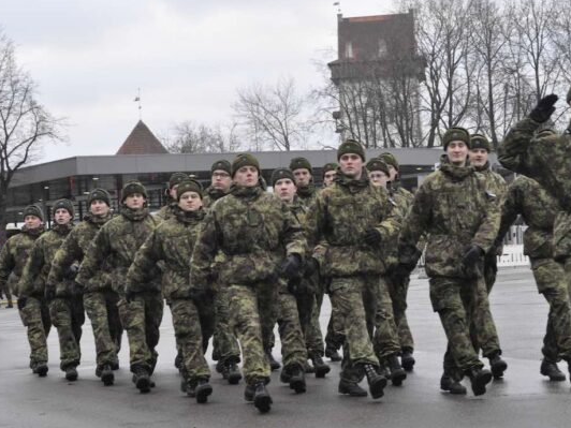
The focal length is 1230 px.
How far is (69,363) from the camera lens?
13.9 m

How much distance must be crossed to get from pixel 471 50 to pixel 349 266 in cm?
5287

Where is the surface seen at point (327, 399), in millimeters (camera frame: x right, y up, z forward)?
(361, -1579, 10499)

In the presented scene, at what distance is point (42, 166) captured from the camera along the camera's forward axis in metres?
53.8

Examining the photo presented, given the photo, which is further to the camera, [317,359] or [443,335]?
[443,335]

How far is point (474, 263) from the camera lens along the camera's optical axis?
387 inches

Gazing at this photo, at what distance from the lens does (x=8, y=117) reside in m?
61.0

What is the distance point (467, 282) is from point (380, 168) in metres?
2.70

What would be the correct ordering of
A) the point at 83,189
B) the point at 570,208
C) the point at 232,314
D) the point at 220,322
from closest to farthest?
the point at 570,208 < the point at 232,314 < the point at 220,322 < the point at 83,189

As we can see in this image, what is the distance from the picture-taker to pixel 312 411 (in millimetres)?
9791

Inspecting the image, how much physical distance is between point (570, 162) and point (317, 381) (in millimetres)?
4280

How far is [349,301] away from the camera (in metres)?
10.4

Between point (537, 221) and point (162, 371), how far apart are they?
198 inches

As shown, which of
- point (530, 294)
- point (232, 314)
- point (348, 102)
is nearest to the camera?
point (232, 314)

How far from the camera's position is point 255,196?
1062 cm

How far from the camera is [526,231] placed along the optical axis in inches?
436

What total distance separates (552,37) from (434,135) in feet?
29.2

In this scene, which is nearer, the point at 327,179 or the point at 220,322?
the point at 220,322

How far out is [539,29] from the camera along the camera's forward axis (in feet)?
194

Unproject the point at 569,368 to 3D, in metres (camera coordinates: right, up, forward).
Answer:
(2.40, -1.31, 10.41)

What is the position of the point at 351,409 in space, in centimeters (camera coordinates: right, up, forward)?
(52, -154, 975)

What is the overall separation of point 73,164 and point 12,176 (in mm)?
10632

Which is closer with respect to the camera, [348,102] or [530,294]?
[530,294]
